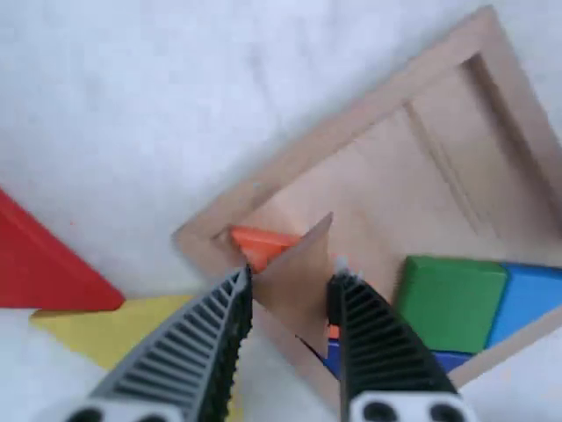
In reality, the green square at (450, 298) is 3.7 cm wide.
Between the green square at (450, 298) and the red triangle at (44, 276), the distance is 14.7 cm.
